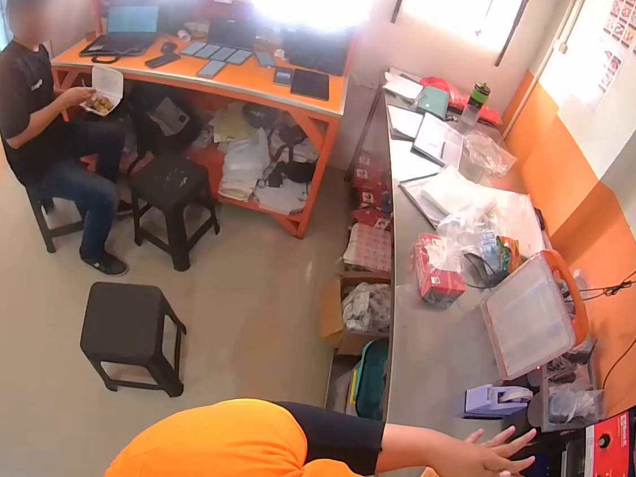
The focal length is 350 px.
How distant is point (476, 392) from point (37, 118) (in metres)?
1.625

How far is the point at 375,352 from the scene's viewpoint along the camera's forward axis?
117.2 centimetres

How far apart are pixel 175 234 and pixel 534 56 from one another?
204.0 centimetres

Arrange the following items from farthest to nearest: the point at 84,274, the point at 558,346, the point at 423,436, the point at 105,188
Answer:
1. the point at 84,274
2. the point at 105,188
3. the point at 558,346
4. the point at 423,436

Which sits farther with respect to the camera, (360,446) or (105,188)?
(105,188)

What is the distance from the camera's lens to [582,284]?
33.94 inches

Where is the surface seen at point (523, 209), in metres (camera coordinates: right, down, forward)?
(0.814, -0.100, 1.189)

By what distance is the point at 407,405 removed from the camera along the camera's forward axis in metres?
0.990

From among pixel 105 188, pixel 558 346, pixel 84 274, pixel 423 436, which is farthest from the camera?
pixel 84 274

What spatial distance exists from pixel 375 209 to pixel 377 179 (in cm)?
22.7

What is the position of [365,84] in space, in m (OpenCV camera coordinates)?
(0.287, -0.851, 1.791)

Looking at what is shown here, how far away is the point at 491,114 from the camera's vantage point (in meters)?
1.636

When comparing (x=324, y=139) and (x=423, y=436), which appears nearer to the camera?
(x=423, y=436)

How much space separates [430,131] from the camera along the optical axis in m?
1.369

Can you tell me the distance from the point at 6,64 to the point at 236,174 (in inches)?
48.39

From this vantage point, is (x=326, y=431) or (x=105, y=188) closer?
(x=326, y=431)

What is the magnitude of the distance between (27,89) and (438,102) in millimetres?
1767

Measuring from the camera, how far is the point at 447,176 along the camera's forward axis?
46.31 inches

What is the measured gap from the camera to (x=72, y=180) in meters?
1.175

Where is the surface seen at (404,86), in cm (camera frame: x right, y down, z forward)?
(45.4, -74.9, 158.5)

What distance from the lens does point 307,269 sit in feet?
6.119

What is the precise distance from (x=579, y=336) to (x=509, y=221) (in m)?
0.617

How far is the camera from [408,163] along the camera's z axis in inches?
49.12
